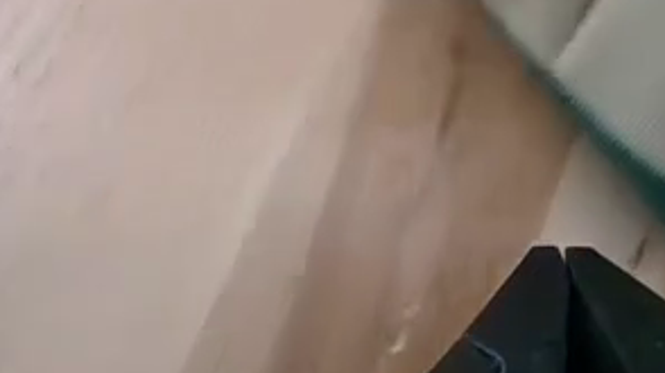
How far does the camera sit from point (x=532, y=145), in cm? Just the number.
12.7
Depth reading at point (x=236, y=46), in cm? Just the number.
12.6
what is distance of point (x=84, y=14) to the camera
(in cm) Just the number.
12.4
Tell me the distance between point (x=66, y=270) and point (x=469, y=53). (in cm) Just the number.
7.3
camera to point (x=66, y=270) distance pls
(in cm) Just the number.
11.8
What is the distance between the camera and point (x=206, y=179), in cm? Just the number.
12.2
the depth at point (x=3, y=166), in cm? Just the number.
12.0
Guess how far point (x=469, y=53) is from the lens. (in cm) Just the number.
12.9
